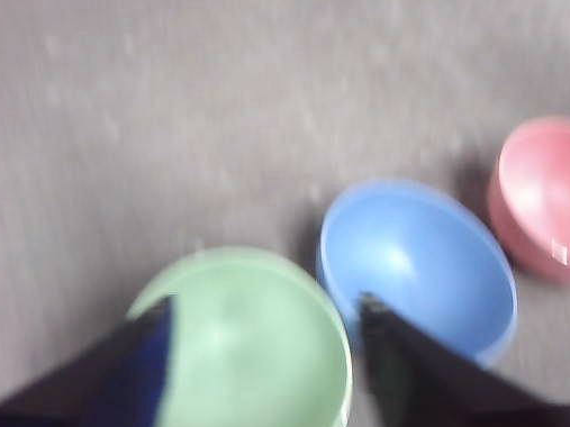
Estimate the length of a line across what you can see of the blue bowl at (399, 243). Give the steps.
Physical span ≈ 15.5 cm
Edges: (317, 256), (514, 282)
Span in the image = √((514 − 317)² + (282 − 256)²) = 199 px
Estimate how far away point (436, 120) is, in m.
0.579
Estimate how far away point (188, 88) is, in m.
0.581
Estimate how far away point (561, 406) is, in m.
0.057
